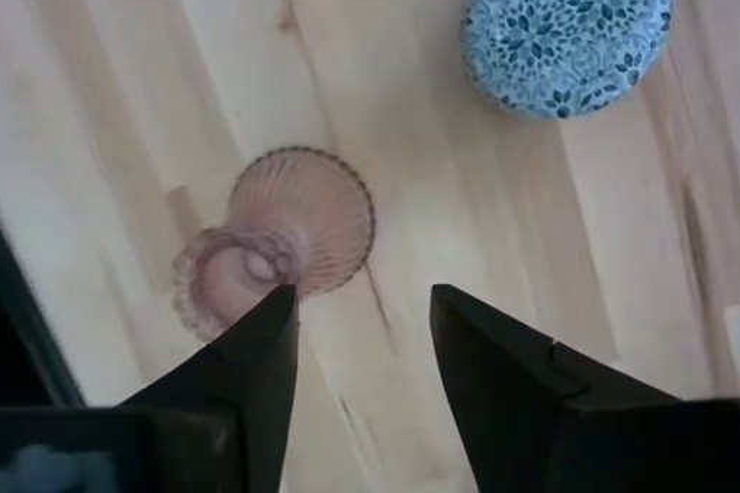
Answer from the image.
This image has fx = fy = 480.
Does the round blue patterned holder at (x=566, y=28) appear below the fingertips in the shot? no
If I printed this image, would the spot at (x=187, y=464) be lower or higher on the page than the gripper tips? lower
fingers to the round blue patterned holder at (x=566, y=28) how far 11.0cm
